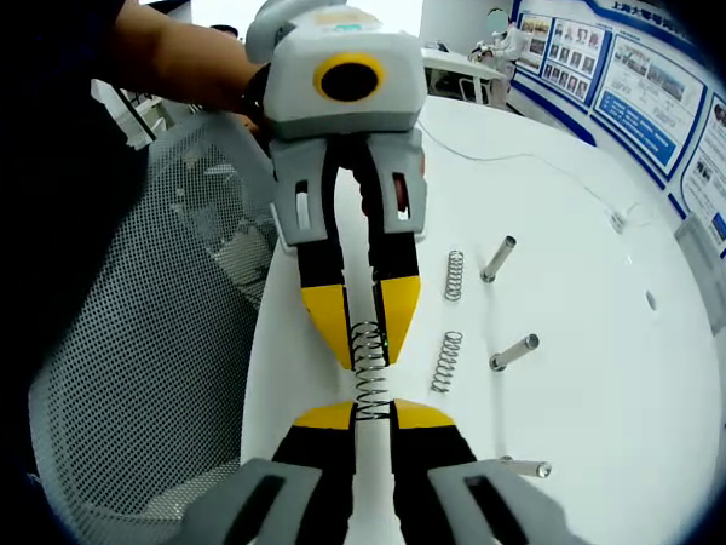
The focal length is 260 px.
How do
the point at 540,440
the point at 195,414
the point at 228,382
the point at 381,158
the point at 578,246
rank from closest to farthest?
the point at 381,158 → the point at 540,440 → the point at 195,414 → the point at 228,382 → the point at 578,246

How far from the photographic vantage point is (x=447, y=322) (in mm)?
218

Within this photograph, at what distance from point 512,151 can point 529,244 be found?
0.917ft

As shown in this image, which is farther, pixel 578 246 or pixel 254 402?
pixel 578 246

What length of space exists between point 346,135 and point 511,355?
0.190 meters

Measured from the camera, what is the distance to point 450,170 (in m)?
0.359

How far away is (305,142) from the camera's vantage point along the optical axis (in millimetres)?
124

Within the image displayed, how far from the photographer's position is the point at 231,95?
0.175 metres

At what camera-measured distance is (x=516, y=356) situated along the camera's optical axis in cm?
16.3

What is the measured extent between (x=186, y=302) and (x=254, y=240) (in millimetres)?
124

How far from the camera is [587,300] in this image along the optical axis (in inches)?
8.92

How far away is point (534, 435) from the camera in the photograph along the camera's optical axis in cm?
15.1

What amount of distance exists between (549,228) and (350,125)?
0.330 metres

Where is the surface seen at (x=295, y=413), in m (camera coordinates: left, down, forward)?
(0.054, 0.109, 0.174)

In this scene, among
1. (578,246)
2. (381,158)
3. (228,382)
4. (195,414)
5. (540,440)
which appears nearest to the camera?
(381,158)

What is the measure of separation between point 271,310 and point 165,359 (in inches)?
4.47

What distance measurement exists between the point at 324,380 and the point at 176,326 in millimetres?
145

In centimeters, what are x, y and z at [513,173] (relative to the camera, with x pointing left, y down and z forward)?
(-26.3, -17.7, 37.1)

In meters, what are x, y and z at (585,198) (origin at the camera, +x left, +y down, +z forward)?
(-0.448, -0.159, 0.358)

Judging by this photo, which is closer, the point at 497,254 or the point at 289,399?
the point at 289,399

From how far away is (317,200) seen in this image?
0.408 ft

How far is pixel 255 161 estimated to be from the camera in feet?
0.910

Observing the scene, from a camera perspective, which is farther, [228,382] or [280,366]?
[228,382]
